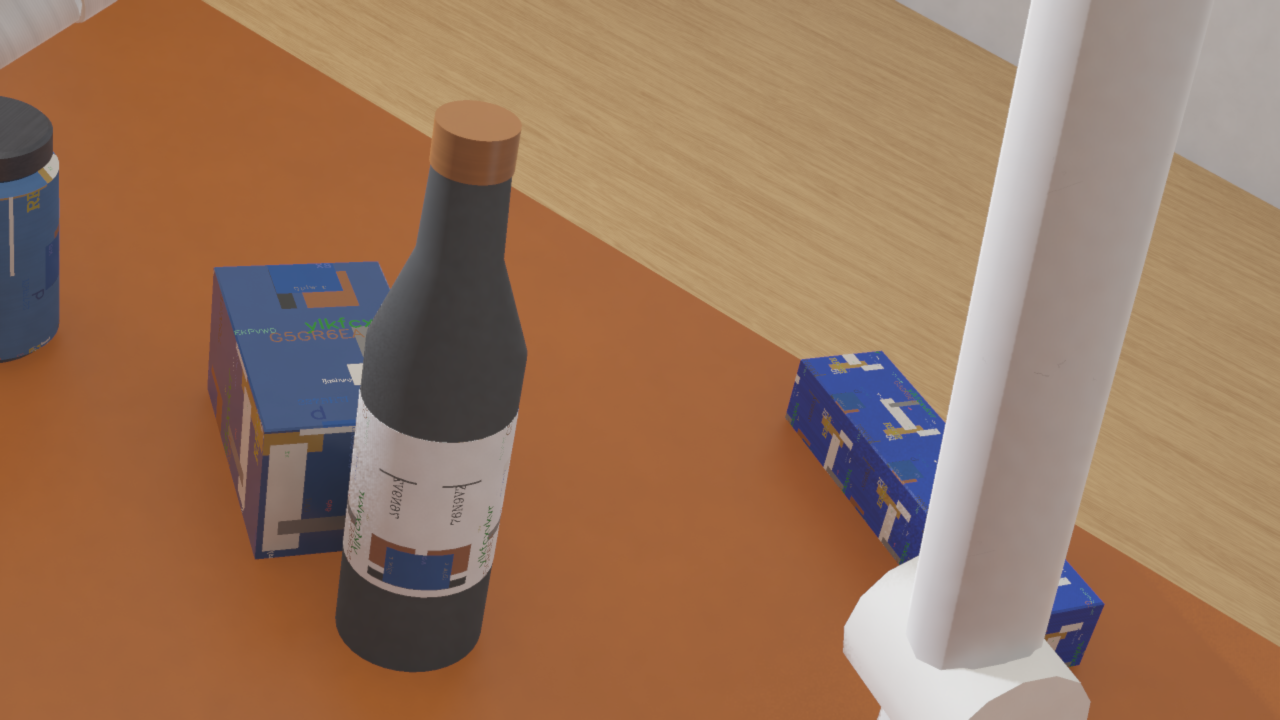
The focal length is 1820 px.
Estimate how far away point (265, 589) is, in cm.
75.0
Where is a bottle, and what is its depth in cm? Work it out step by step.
Position in the image: (437, 412)
Edge pixels: (361, 377), (520, 395)
Apparent span = √((520 - 361)² + (395 - 377)²) = 160 px
Actual span ≈ 5.8 cm
Distance from the camera = focal length · actual span / apparent span = 1820 · 5.8 / 160 = 66.0 cm
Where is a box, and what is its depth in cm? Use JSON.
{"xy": [291, 394], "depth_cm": 74.9}
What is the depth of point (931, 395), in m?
2.426
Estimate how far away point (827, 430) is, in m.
0.882
